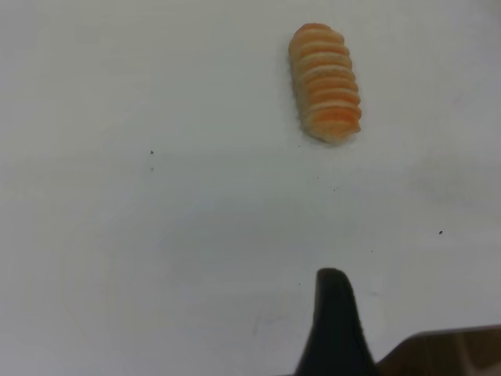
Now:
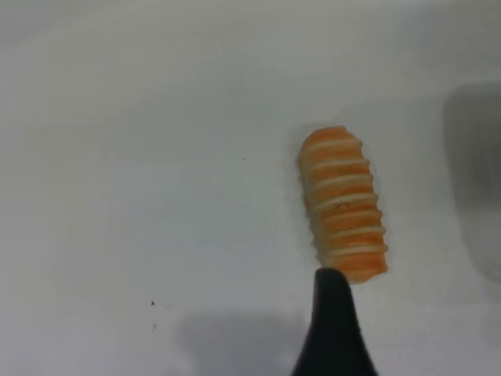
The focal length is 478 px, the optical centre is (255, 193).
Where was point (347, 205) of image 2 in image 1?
[326, 73]
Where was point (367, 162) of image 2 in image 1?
[348, 50]
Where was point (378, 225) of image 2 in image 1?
[353, 91]
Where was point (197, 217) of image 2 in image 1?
[197, 93]
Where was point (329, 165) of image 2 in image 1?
[313, 45]
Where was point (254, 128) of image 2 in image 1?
[251, 33]
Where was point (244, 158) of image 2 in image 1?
[241, 54]
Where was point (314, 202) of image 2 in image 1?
[299, 76]
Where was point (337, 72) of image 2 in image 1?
out of view
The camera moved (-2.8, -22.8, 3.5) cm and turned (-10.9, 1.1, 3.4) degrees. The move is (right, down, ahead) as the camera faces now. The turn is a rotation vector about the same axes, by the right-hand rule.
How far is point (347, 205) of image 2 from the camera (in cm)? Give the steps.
In image 1: (326, 73)
Lens distortion: small
With the camera's turn undone = (326, 73) rotated by (10.9, -1.1, -3.4) degrees = (311, -33)
Disparity in y = -33 - 205 = -238 px
Pixels from centre = -33 - 193 = -226 px
Depth = (focal length × move down - pixels from centre × move ahead) / disparity = (478 × (-22.8) - (-226) × 3.5) / (-238) = (-10898.4 - (-791)) / (-238) = -10107.4 / (-238) = 42.5 cm
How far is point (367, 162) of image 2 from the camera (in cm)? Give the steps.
In image 1: (348, 50)
Lens distortion: small
With the camera's turn undone = (348, 50) rotated by (10.9, -1.1, -3.4) degrees = (334, -61)
Disparity in y = -61 - 162 = -223 px
Pixels from centre = -61 - 193 = -254 px
Depth = (focal length × move down - pixels from centre × move ahead) / disparity = (478 × (-22.8) - (-254) × 3.5) / (-223) = (-10898.4 - (-889)) / (-223) = -10009.4 / (-223) = 44.9 cm
